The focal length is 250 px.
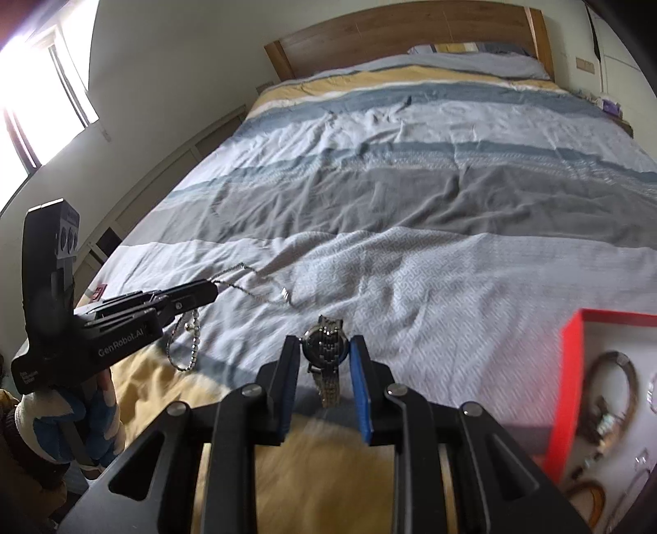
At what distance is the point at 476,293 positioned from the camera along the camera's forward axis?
0.188 m

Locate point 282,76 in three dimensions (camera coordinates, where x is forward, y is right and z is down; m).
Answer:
(1.356, -0.300, -1.420)

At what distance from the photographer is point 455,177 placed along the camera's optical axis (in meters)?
0.296

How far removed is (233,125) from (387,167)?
184.4cm

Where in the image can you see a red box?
[569,370]

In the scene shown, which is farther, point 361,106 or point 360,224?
point 361,106

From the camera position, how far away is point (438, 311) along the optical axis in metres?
0.193

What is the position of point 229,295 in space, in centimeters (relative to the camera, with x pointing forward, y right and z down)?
(28.7, -11.4, 2.2)

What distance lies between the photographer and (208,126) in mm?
1453

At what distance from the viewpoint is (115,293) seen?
0.428 m

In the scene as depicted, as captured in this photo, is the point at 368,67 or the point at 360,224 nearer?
the point at 360,224

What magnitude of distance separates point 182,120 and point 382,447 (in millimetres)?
1894

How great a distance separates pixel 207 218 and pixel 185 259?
0.110 meters

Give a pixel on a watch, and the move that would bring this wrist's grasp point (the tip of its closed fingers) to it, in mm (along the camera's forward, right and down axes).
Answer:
(325, 347), offset (-12, -1, -2)

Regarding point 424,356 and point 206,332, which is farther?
point 206,332

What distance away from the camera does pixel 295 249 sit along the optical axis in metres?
0.299

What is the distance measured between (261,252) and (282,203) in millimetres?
106

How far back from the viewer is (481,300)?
183mm

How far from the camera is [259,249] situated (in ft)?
1.079
